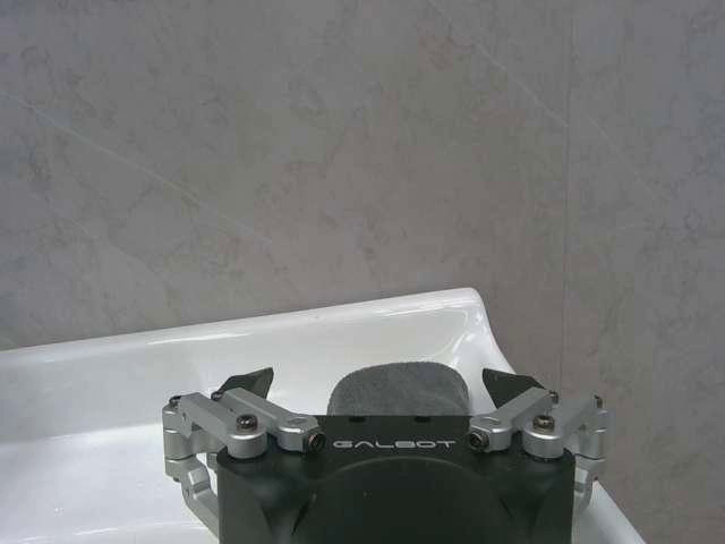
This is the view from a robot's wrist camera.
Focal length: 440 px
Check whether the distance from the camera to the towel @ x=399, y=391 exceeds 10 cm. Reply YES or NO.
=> YES
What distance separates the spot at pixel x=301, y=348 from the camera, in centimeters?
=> 32.9
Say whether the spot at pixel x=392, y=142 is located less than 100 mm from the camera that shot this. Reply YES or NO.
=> NO
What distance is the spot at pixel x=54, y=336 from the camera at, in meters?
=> 0.338
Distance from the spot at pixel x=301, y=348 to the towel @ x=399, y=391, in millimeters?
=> 103
